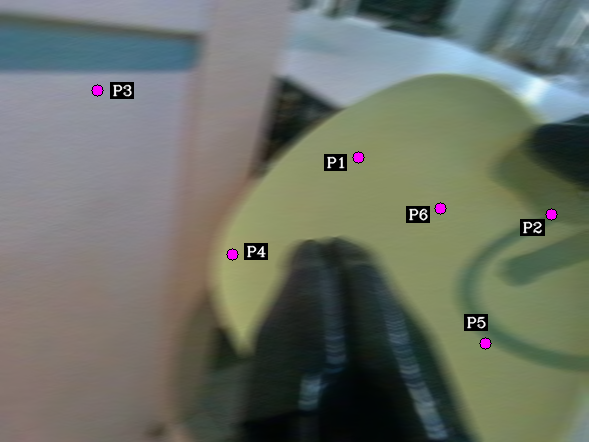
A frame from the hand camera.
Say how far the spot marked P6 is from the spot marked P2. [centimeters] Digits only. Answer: 6.1
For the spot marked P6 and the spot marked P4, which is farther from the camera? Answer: spot marked P4
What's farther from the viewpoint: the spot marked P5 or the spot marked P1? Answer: spot marked P1
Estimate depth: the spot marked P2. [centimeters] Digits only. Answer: 20.8
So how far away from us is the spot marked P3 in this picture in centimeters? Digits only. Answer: 29.1
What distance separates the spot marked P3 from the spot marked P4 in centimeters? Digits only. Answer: 16.8
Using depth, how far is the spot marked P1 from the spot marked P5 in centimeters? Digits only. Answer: 15.3
